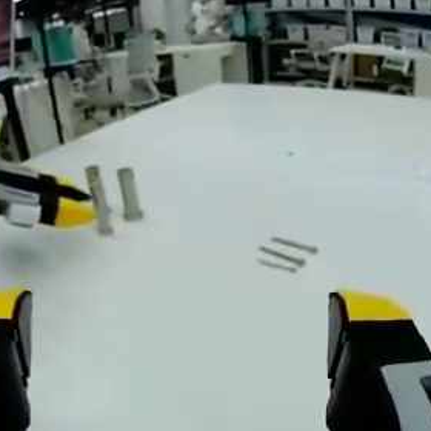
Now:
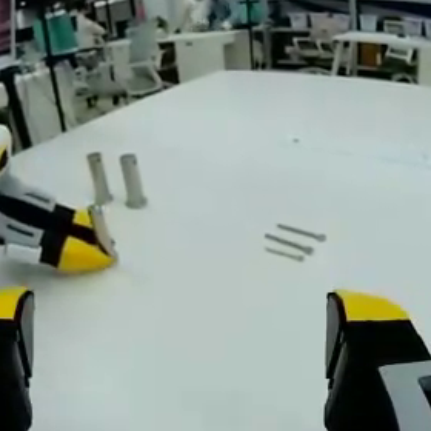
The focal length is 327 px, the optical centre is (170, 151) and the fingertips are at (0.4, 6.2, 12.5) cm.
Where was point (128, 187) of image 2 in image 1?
[125, 200]
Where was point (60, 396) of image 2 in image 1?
[58, 398]
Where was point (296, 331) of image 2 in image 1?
[289, 340]
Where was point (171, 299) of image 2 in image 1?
[167, 309]
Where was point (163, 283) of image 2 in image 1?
[159, 294]
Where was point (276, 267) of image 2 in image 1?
[271, 279]
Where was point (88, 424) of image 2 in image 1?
[85, 425]
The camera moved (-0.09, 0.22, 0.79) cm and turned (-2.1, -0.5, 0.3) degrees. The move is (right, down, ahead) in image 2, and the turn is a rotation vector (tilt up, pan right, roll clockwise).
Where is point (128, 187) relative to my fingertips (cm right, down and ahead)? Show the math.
Same point in image 1: (125, 200)
Lens distortion: small
Without the rotation = (125, 200) rotated by (2.1, 0.5, -0.3) degrees = (128, 188)
Disparity in y = 188 − 187 = 1 px, too small to triangulate
Depth ≈ 38.2 cm
Right of the camera = (x − centre x) × depth / focal length = (128 − 170) × 38.2 / 327 = -4.9 cm
Down from the camera = (y − centre y) × depth / focal length = (187 − 151) × 38.2 / 327 = 4.2 cm
From the fingertips = (right, down, depth) − fingertips = (-4.9, 4.2, 38.2) − (0.4, 6.2, 12.5) = (-5.3, -2.0, 25.7) cm
Is that point where the fingertips would close? no
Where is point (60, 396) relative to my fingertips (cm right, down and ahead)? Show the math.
Same point in image 1: (58, 398)
Lens distortion: too large to triangulate
Depth ≈ 16.6 cm
Right of the camera ≈ -7.4 cm
Down from the camera ≈ 16.6 cm
From the fingertips = (right, down, depth) − fingertips = (-7.4, 16.6, 16.6) − (0.4, 6.2, 12.5) = (-7.8, 10.4, 4.1) cm
Is that point where the fingertips would close? no
